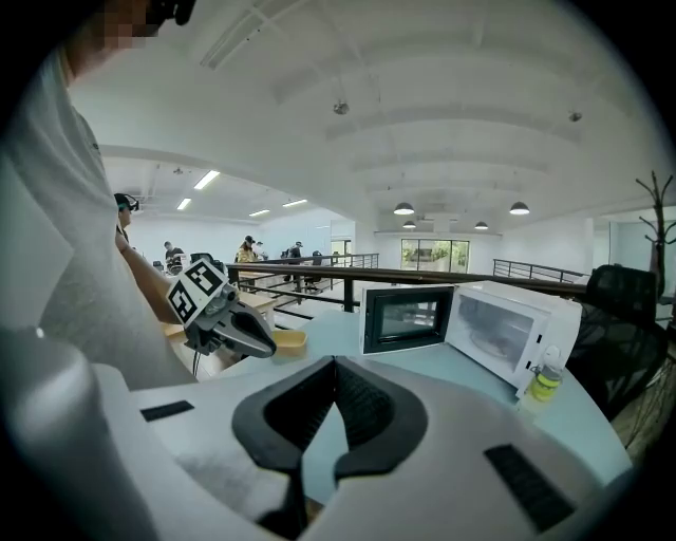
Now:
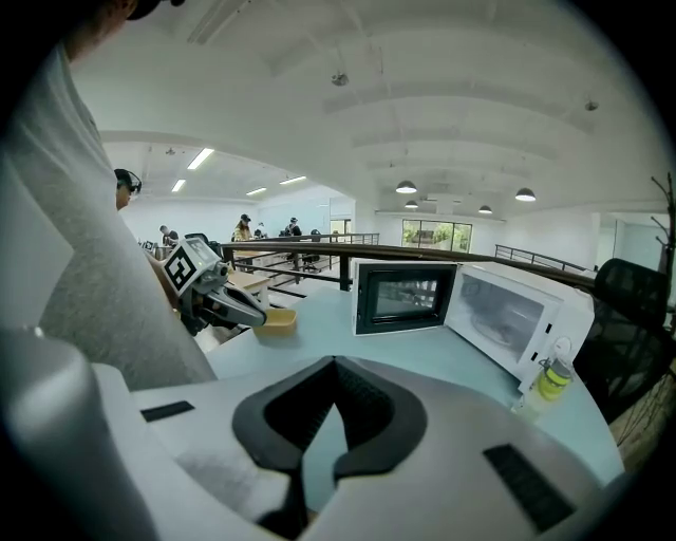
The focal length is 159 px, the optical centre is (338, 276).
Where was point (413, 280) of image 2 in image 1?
[415, 302]
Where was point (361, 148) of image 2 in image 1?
[360, 172]
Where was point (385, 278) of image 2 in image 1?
[389, 301]
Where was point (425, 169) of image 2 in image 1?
[421, 190]
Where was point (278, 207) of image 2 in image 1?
[280, 228]
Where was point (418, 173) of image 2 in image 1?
[415, 195]
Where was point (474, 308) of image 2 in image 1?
[472, 324]
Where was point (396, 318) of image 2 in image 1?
[401, 338]
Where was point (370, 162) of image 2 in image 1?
[368, 185]
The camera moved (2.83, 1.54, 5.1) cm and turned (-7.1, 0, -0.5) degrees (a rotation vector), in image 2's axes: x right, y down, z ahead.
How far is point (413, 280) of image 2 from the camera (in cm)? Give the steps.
Match in image 1: (415, 302)
Lens distortion: small
With the camera's turn undone = (415, 302) rotated by (7.1, 0, 0.5) degrees = (414, 283)
Disparity in y = 283 - 280 = 3 px, too small to triangulate
Depth by eye ≈ 47.4 cm
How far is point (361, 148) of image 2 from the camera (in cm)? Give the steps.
Match in image 1: (360, 172)
Lens distortion: too large to triangulate
Depth by eye ≈ 336.8 cm
